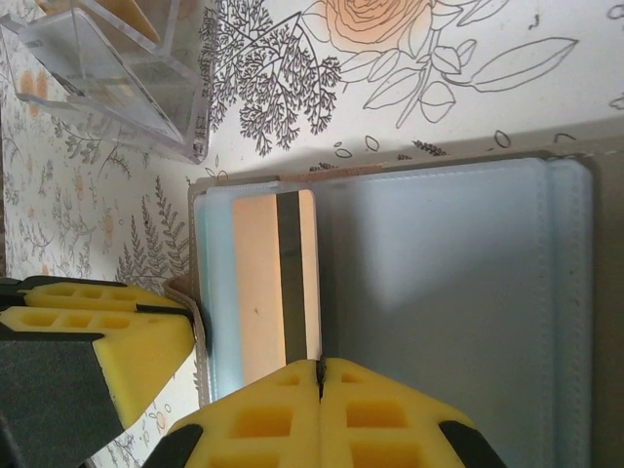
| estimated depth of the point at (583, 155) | 7.4 centimetres |
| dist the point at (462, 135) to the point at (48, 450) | 15.6 centimetres |
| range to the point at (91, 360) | 12.0 centimetres |
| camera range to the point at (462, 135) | 9.0 centimetres |
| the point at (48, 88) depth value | 30.5 centimetres |
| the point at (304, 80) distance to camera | 12.2 centimetres |
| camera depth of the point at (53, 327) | 12.5 centimetres |
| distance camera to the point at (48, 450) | 12.2 centimetres |
